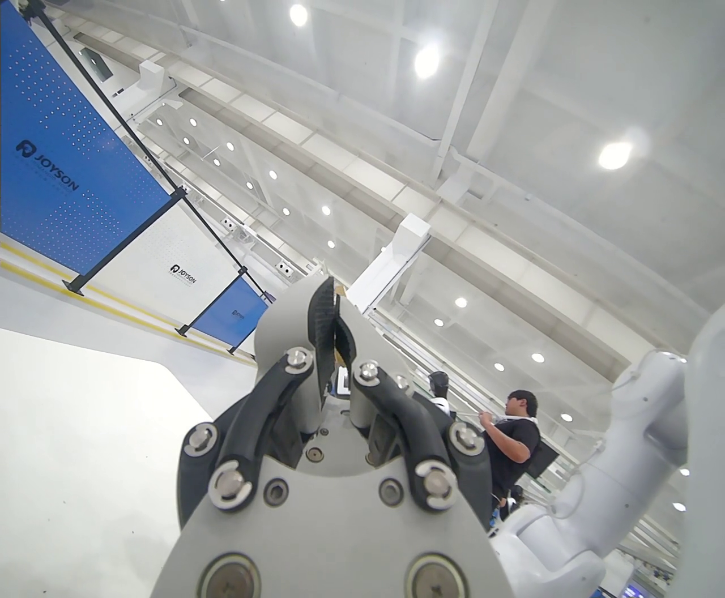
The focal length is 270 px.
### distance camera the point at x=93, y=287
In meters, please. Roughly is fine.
2.1

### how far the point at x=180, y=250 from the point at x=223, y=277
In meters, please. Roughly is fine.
0.8

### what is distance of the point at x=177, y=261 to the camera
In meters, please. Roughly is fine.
2.7

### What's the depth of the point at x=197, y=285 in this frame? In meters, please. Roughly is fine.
3.1

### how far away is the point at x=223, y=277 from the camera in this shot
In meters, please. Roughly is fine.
3.4

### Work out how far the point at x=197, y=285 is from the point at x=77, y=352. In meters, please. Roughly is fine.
3.0

